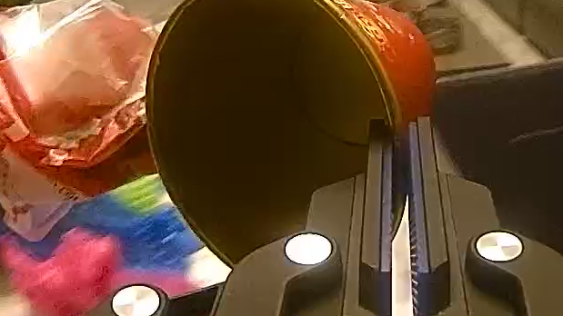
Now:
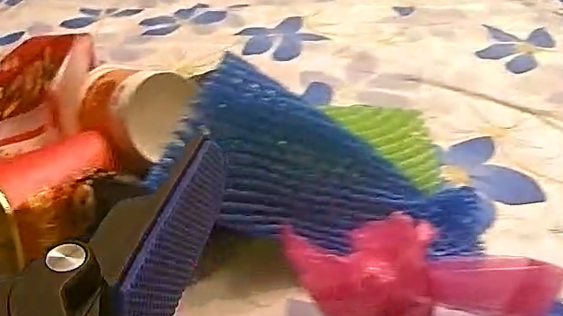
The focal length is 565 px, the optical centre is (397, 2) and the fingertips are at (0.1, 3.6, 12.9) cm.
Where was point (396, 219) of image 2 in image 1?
[74, 233]
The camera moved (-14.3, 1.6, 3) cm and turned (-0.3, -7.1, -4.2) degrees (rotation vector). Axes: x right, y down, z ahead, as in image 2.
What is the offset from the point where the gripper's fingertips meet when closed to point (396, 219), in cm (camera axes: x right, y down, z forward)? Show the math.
In image 1: (74, 233)
Lens distortion: too large to triangulate
Estimated depth: about 23.0 cm
Right of the camera: about -0.1 cm
Down from the camera: about 9.3 cm
Offset = (right, down, depth) - fingertips = (-0.1, 9.3, 23.0) - (0.1, 3.6, 12.9) = (-0.2, 5.7, 10.1) cm
Would closing now pinch that exact spot? no
